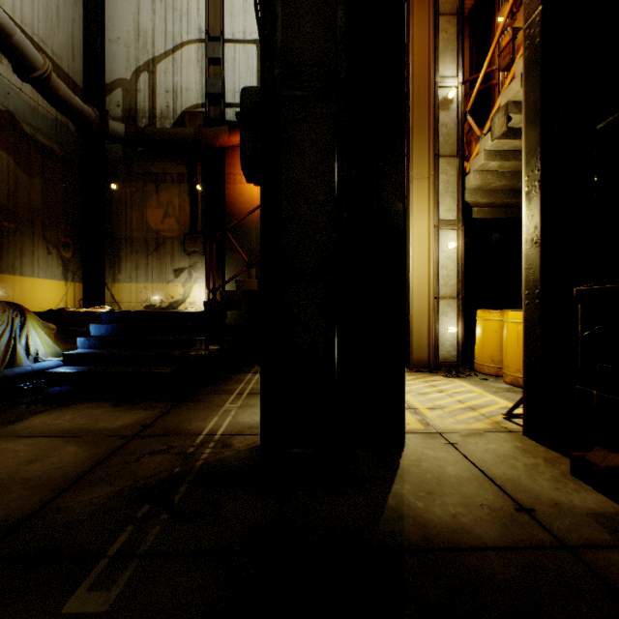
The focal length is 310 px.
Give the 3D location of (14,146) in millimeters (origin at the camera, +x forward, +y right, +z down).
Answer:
(6594, -6295, -3472)

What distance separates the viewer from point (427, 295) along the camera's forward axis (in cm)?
648

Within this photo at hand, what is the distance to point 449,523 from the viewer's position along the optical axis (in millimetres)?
1787

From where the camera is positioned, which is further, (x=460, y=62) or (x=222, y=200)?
(x=222, y=200)

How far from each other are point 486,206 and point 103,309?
29.8 feet

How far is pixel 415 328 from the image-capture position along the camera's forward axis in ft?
21.3

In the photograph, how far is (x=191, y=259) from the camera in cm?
898

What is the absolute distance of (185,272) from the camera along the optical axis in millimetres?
8977

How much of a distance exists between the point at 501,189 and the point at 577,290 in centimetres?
578

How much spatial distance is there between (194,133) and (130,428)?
781 centimetres

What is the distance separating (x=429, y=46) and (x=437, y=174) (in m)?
2.58

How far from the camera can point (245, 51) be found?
9.02 metres

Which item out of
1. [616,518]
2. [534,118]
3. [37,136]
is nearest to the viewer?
[616,518]

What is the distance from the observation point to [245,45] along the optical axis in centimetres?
902

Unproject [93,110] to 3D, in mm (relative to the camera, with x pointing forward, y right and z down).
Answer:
(7336, -5124, -4711)

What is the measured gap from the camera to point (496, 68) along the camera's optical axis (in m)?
8.52

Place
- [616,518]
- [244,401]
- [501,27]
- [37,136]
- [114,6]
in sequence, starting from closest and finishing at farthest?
[616,518] → [244,401] → [501,27] → [37,136] → [114,6]

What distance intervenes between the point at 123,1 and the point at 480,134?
10.7 m

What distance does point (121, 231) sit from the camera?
8930mm

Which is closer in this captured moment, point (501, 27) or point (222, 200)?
point (501, 27)

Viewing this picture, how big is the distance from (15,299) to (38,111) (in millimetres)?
4421

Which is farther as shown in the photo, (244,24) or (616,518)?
(244,24)

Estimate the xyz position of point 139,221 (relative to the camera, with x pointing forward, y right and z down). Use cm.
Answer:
(895, -491, -256)
